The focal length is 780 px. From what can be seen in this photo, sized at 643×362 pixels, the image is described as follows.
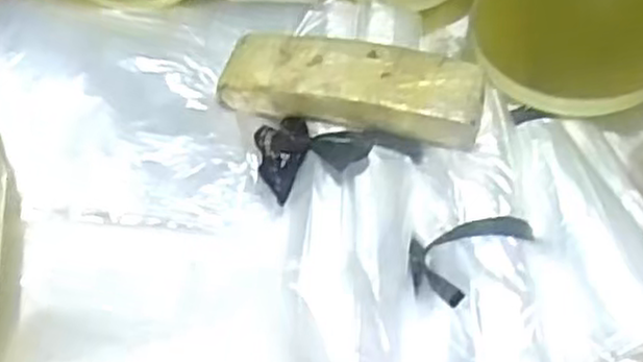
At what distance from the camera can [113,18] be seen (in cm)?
54.6

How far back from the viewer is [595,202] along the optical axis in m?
0.482

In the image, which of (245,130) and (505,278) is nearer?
(505,278)

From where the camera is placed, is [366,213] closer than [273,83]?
Yes

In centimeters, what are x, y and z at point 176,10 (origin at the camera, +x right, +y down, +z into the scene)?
(-10.6, -12.5, 57.2)

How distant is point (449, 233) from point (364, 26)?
0.185 meters

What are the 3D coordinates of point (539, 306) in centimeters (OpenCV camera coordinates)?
(12.0, 6.9, 42.6)

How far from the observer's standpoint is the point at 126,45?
1.753ft

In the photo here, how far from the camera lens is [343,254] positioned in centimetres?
43.4

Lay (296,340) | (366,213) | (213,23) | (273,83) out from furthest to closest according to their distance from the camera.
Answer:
(213,23) → (273,83) → (366,213) → (296,340)

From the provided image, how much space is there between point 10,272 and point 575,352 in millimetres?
329

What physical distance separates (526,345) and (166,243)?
0.705 ft

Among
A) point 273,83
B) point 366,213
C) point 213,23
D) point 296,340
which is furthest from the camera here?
point 213,23

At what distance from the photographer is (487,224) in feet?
1.513

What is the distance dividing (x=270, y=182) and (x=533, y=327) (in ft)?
0.592

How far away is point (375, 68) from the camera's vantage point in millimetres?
507

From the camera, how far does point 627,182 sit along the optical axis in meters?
0.494

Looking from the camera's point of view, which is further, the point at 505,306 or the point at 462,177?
the point at 462,177

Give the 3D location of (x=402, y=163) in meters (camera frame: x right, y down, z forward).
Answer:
(0.052, -0.011, 0.499)

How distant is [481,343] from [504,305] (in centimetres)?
2.7

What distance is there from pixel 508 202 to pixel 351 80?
12.6cm

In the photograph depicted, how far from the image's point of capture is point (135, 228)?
1.536 feet

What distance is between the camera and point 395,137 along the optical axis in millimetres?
504
